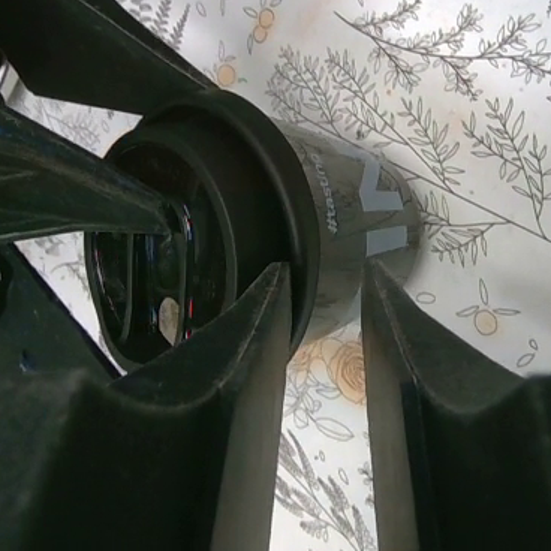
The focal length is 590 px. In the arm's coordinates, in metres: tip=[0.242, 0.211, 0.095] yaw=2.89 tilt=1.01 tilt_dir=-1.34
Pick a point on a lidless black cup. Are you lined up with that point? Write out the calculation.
Lidless black cup: pixel (273, 190)
Going straight down, the gripper lands at: (326, 273)
Error right in the image ≈ -0.012 m
Error up in the image ≈ 0.021 m
Image right, in the arm's axes = (cos(yaw), sin(yaw)) = (cos(2.89), sin(2.89)) = (-0.969, 0.249)
Image up, in the arm's axes = (-sin(yaw), cos(yaw)) = (-0.249, -0.969)
Move = error right * image right + error up * image up = -0.012 * (-0.969, 0.249) + 0.021 * (-0.249, -0.969) = (0.006, -0.023) m
New position = tip + move = (0.242, 0.211) + (0.006, -0.023) = (0.248, 0.188) m
Length of the move = sqrt(0.006^2 + (-0.023)^2) = 0.024 m
Lined up (within 0.02 m)? 0.024 >= 0.02, so no
